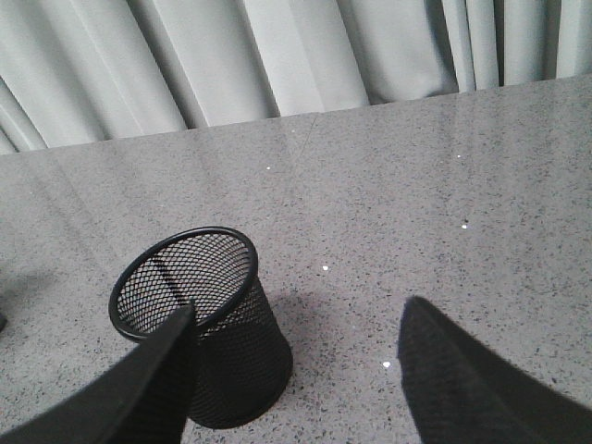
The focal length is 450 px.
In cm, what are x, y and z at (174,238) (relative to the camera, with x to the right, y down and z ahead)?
(-8.3, 1.7, 29.9)

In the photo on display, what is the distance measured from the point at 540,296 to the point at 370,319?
114 mm

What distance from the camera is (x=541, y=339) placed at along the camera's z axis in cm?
28.1

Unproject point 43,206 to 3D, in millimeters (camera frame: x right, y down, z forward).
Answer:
(-341, -8, 610)

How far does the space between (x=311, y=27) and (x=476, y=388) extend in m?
0.557

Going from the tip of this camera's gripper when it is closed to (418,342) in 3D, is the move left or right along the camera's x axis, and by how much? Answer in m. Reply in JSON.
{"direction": "right", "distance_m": 0.025}

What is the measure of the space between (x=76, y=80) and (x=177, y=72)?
0.173 meters

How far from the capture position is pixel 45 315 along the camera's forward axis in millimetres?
421

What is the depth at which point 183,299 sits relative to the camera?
31.7cm

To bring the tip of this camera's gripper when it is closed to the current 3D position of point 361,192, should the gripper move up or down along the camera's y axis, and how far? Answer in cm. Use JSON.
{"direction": "up", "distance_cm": 5.2}

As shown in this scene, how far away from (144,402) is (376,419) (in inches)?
8.78

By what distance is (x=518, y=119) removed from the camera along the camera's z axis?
487 mm

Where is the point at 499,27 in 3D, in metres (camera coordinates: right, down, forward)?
(0.242, -0.225, 0.555)

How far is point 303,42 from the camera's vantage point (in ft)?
1.898

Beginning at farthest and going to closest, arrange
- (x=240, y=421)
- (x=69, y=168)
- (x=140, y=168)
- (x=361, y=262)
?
(x=69, y=168)
(x=140, y=168)
(x=361, y=262)
(x=240, y=421)

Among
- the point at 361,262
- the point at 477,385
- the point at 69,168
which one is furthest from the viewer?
the point at 69,168

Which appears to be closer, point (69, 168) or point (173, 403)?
point (173, 403)

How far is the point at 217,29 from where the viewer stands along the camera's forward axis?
602 millimetres

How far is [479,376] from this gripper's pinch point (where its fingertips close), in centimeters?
5.1

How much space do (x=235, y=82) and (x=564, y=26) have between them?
0.416 m

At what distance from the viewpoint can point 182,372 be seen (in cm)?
9.7

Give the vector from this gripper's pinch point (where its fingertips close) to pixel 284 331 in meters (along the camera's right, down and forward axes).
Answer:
(-0.012, 0.057, 0.221)

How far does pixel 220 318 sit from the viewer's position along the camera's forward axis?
23.5cm

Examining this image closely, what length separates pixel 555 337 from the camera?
0.281 meters

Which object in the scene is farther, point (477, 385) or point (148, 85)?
point (148, 85)

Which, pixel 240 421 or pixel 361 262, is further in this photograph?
pixel 361 262

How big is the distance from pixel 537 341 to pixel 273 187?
306mm
